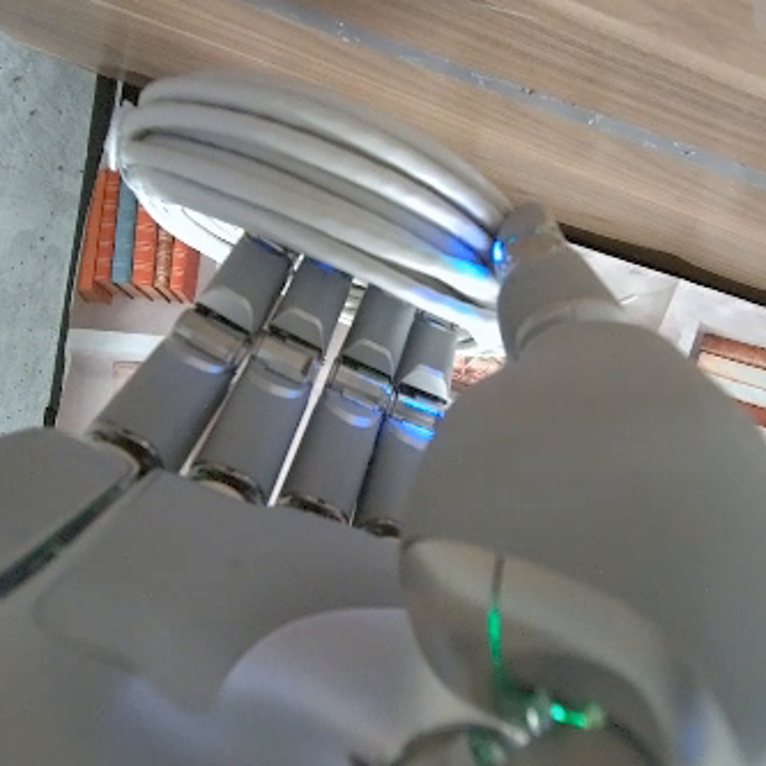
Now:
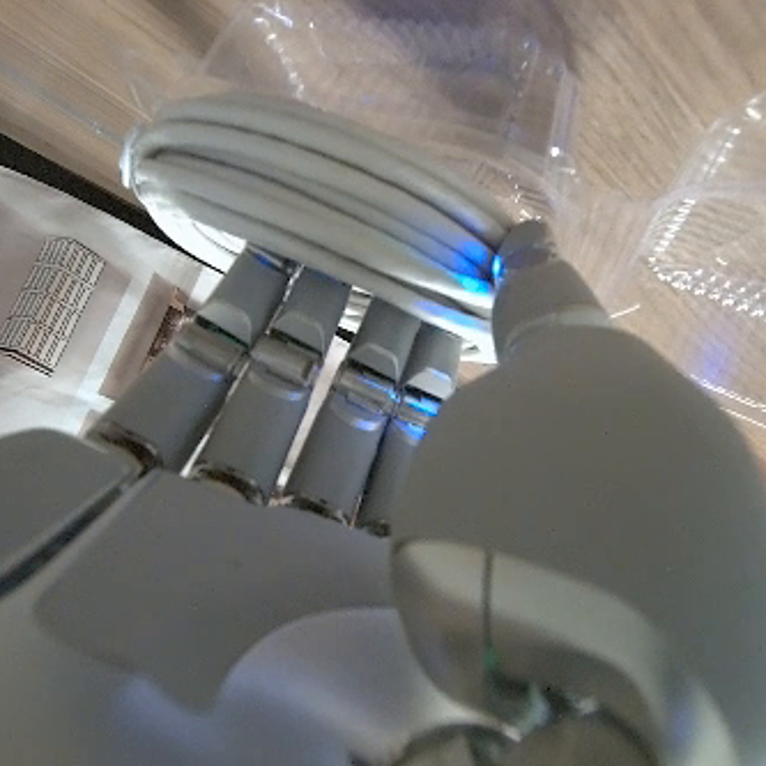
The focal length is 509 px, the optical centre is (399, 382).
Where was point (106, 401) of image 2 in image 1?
hidden
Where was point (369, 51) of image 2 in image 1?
out of view
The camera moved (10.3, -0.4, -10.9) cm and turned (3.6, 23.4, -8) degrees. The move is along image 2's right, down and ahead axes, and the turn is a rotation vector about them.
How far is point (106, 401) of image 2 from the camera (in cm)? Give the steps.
Same point in image 1: hidden, so can't triangulate
Estimated depth ≈ 57.9 cm
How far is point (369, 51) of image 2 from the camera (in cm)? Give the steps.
Same point in image 1: out of view, so can't triangulate
Estimated depth ≈ 16.2 cm
